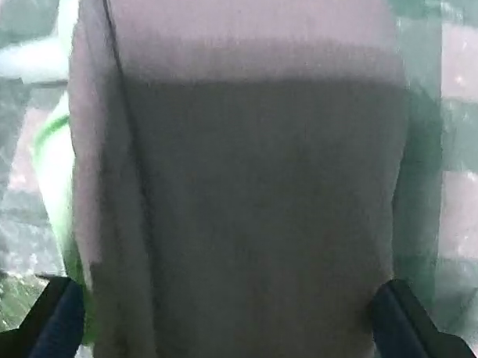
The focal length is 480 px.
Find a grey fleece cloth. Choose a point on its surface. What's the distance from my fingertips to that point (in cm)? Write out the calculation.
Where the fingertips would meet: at (231, 296), depth ≈ 12.9 cm
Grey fleece cloth: at (240, 105), depth ≈ 12.6 cm
Forward = object depth - fingertip depth = 12.6 - 12.9 = -0.3 cm
Right of the fingertips ≈ 0.2 cm
Down from the fingertips ≈ -5.2 cm
Total distance = sqrt(forward^2 + right^2 + down^2) = sqrt((-0.3)^2 + 0.2^2 + (-5.2)^2) = 5.2 cm
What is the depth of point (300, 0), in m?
0.132
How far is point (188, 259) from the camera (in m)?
0.118
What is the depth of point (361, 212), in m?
0.121
